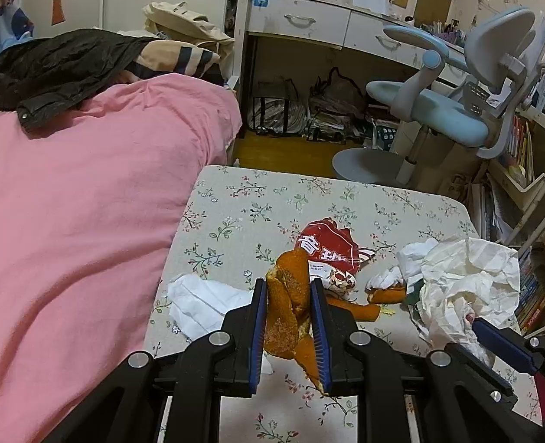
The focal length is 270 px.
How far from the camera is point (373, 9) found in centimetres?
110.6

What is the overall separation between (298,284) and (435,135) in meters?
1.062

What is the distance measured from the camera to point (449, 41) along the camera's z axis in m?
1.061

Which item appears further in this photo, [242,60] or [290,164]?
[290,164]

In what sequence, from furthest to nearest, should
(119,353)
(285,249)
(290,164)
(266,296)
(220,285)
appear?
(290,164) > (285,249) > (220,285) > (119,353) > (266,296)

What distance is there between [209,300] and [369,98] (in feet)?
5.455

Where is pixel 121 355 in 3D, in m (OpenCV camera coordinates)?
(-0.141, 0.122, 0.195)

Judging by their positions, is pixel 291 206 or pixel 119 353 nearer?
pixel 119 353

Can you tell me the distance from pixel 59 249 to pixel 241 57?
0.996 m

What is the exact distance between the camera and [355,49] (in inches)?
37.85

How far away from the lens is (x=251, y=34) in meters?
0.937

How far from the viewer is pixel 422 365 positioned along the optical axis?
0.064 m

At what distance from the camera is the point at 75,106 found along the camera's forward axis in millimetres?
403

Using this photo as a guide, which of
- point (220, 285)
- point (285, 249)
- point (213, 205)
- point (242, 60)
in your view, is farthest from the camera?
point (242, 60)

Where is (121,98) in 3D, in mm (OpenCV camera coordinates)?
(-330, -263, 465)

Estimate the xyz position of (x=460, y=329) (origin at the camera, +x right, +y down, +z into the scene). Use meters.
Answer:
(0.110, 0.064, 0.120)

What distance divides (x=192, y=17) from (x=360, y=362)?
101.8 cm

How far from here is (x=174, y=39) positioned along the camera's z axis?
75.5cm

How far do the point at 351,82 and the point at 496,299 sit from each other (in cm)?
166.1

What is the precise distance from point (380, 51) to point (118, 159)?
1158mm

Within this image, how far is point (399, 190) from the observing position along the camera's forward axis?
1.490 feet

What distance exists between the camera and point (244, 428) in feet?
0.590

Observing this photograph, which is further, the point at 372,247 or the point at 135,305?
the point at 372,247
